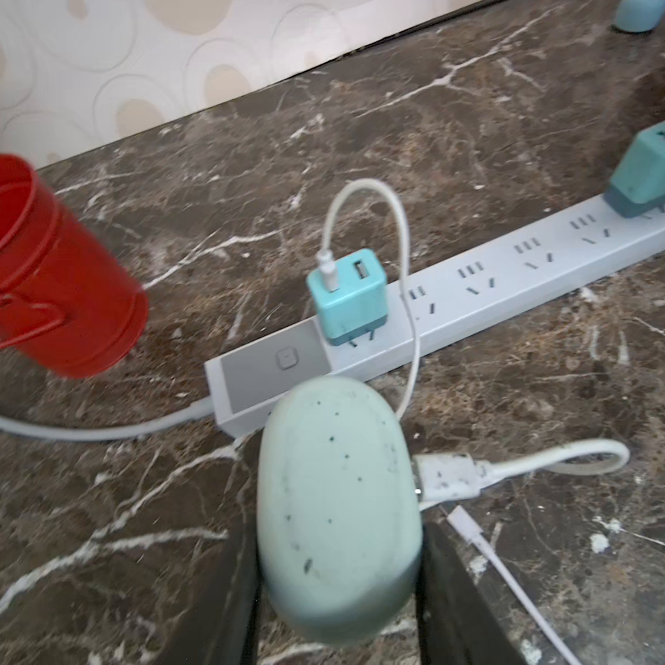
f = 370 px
### Pulling a string tight with the power strip at x=581, y=243 as the anchor and the teal charger at x=352, y=308 as the far end, which way does it stretch in the image, left or right?
Left

### Held up as a printed transparency and seen from its reverse side, which side of the power strip at x=581, y=243 would the teal charger at x=352, y=308 be on, left or right?
Right

